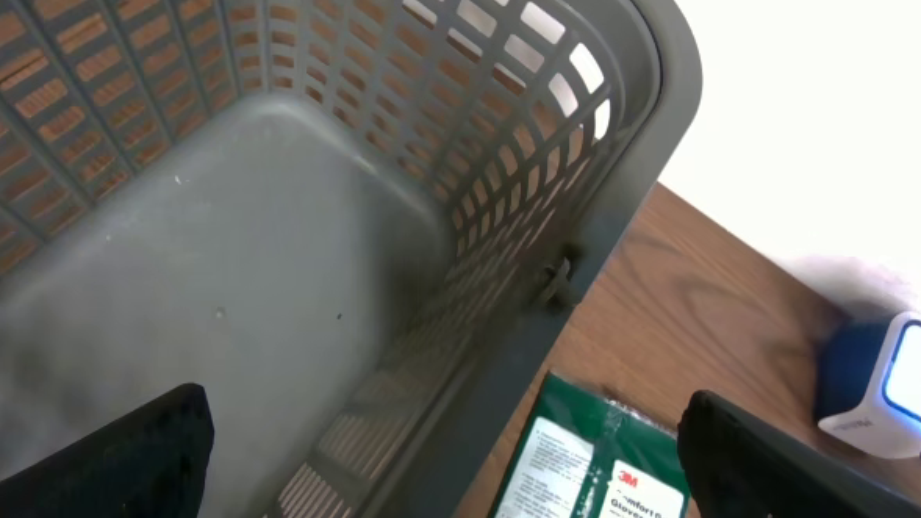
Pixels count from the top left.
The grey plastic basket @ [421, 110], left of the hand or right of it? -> left
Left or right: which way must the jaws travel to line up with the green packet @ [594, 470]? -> right
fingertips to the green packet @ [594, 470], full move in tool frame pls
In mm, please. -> right by 117 mm; down by 269 mm; forward by 208 mm
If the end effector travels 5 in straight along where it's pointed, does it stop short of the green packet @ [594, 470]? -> yep
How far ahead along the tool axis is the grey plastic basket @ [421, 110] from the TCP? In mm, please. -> 312 mm
